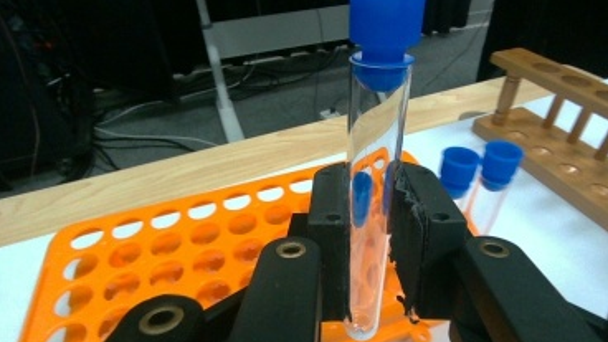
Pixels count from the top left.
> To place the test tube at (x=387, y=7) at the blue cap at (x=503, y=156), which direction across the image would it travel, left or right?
right
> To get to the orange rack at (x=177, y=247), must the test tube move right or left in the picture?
left
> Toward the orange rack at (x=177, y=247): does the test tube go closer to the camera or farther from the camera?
farther
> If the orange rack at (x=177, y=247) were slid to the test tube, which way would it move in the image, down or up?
up
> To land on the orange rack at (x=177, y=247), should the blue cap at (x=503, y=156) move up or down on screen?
down
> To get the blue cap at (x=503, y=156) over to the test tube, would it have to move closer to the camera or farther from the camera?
closer
